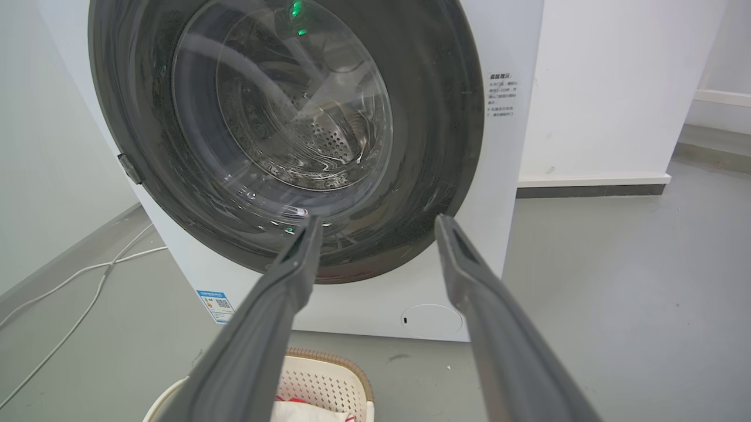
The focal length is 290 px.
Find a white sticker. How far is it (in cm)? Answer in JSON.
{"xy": [501, 84], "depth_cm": 28.4}
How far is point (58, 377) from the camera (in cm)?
62.7
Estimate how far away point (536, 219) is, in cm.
86.5
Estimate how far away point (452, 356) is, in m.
0.563
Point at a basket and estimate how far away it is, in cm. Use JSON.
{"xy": [321, 378], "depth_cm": 46.0}
